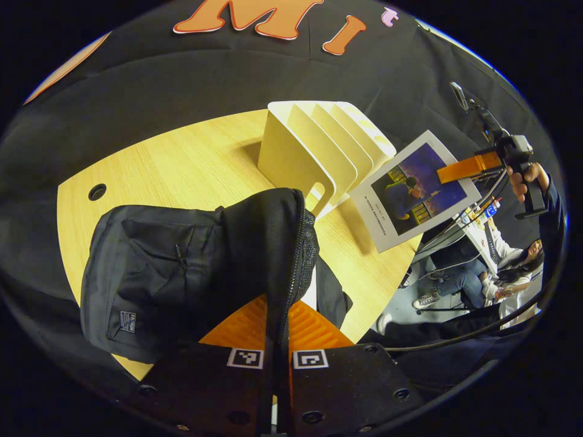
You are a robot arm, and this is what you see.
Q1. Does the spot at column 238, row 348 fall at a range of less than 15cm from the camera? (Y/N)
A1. Y.

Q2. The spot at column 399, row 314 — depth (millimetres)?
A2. Around 1244mm.

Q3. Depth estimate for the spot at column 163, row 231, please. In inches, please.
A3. I'd estimate 10.3in.

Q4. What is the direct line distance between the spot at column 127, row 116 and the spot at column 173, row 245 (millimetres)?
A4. Around 427mm, point to point.

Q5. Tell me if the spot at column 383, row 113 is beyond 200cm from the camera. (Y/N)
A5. N.

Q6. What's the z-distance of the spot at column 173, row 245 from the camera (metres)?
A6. That's 0.265m.

